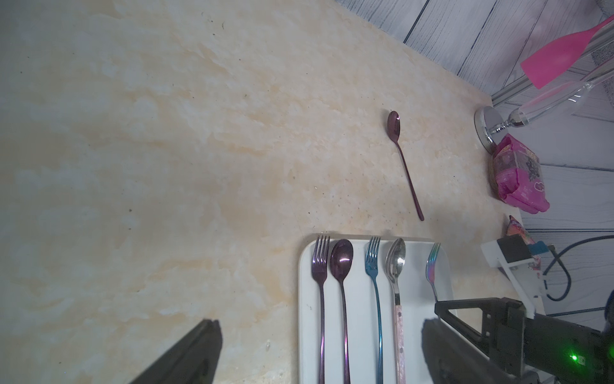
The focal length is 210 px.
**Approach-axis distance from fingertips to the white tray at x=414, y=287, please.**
192 mm

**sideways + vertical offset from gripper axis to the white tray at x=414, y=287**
173 mm to the right, 198 mm down

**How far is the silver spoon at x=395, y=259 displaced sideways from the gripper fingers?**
133 mm to the right

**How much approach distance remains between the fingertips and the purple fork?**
162 mm

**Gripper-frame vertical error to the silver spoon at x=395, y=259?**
144 mm down

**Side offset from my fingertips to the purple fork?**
15 mm to the right

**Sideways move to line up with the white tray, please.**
173 mm to the right

